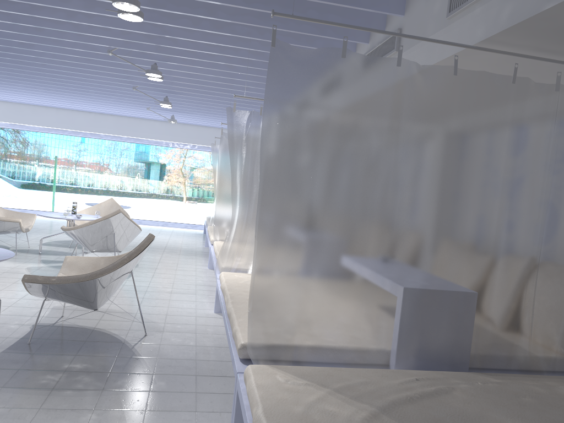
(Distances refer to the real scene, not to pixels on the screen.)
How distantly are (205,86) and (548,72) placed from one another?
498 centimetres

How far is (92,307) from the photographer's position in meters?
3.35

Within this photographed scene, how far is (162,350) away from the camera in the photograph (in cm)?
334

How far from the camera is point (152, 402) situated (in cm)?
255

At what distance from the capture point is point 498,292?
8.25 ft

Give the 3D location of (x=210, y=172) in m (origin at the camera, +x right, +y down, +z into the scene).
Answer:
(-1.95, -1.07, 13.28)

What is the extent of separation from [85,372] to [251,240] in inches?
78.5

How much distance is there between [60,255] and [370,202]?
5365mm

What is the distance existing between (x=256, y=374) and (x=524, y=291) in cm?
146

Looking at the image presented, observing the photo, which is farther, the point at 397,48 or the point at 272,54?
the point at 397,48

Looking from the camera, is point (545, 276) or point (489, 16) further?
point (545, 276)

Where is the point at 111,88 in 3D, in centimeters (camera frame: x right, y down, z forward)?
(-268, -193, 769)

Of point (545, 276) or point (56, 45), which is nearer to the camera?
point (545, 276)

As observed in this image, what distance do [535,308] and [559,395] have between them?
528 millimetres

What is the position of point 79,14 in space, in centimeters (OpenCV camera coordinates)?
(-179, -174, 430)

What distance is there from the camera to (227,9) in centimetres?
384

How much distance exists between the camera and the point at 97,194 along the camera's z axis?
42.0 ft

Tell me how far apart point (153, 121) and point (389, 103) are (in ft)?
31.7

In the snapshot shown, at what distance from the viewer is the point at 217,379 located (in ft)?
9.67

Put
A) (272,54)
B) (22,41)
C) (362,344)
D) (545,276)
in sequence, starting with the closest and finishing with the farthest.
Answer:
(272,54) < (362,344) < (545,276) < (22,41)

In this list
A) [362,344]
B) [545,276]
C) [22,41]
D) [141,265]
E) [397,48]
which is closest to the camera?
[362,344]

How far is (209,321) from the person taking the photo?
4128mm

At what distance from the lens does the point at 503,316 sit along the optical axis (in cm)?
251
